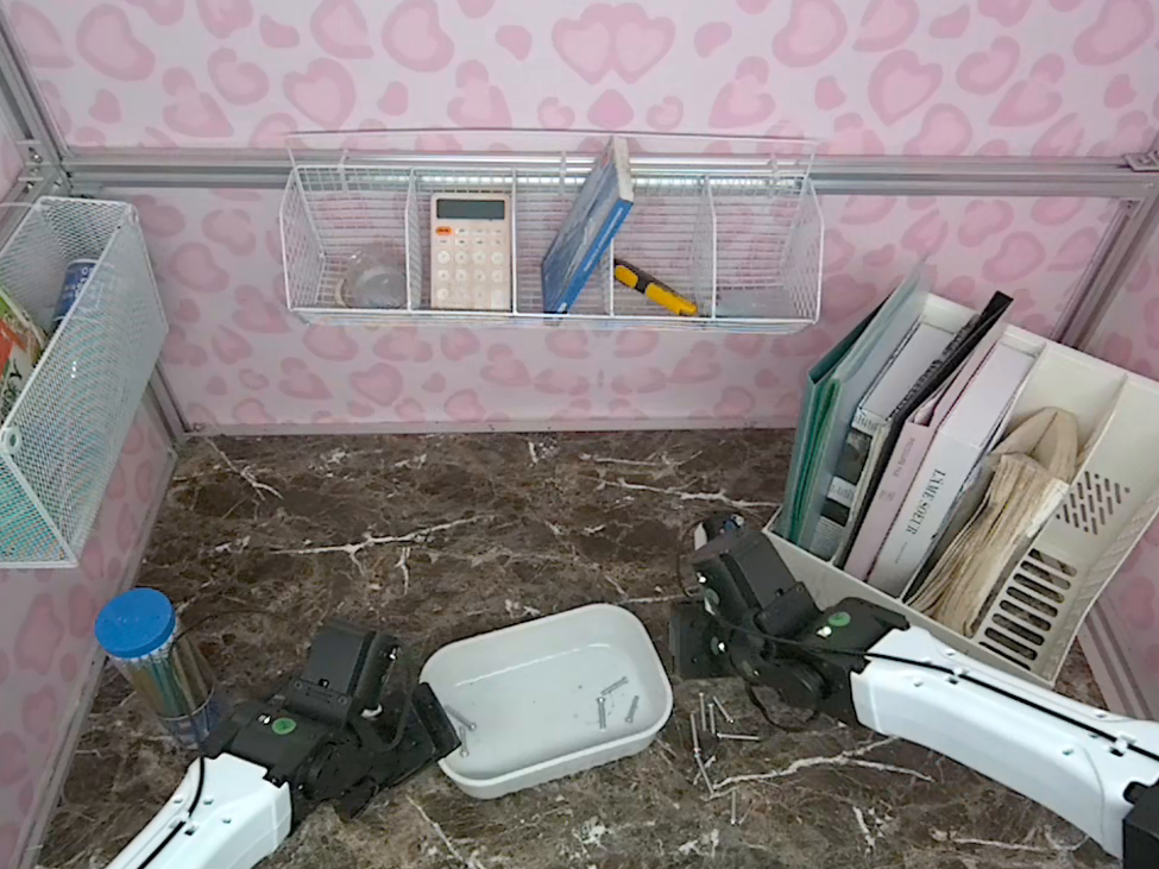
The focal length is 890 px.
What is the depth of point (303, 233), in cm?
101.9
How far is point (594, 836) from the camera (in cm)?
87.7
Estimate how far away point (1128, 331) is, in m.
1.066
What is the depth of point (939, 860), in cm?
86.2
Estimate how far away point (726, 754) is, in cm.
93.2
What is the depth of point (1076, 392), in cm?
92.9
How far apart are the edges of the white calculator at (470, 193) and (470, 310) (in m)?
0.128
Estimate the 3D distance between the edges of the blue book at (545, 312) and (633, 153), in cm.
19.2
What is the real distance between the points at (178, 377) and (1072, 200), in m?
1.135
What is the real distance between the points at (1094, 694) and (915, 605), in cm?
23.5
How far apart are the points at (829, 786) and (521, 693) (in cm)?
33.5
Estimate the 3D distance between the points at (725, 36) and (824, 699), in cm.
66.3
